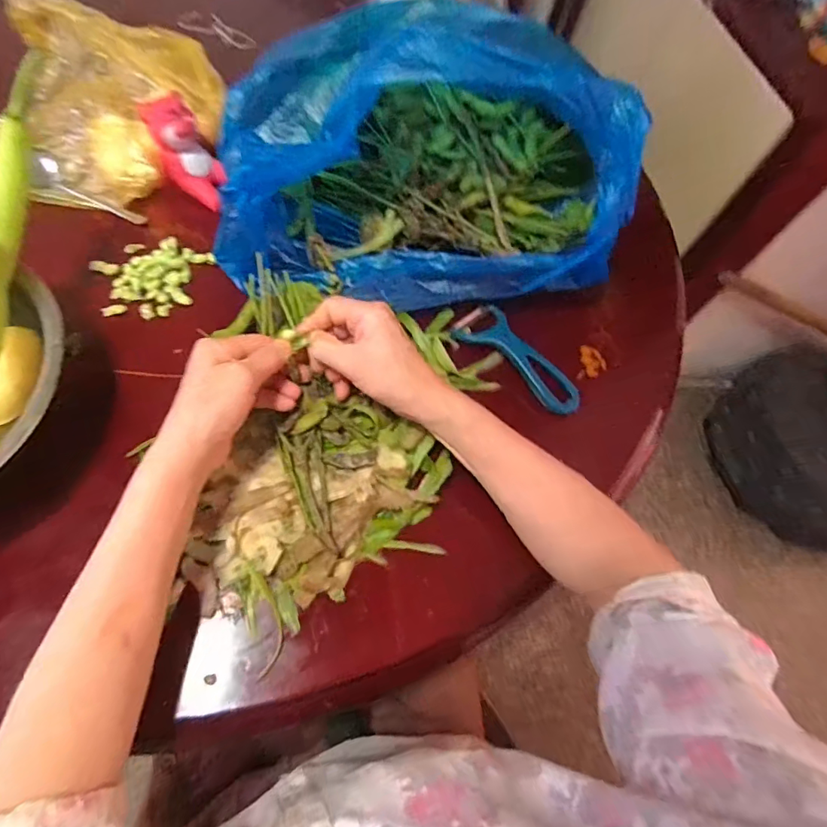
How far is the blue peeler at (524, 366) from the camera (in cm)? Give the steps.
Opposite edges: (458, 323), (575, 413)
Actual span: about 14.8 cm
Span in pixels = sqrt((575 - 458)^2 + (413 - 323)^2) = 148 px
Focal length: about 490 px
Distance = focal length * actual span / span in pixels = 490 * 14.8 / 148 = 49.0 cm
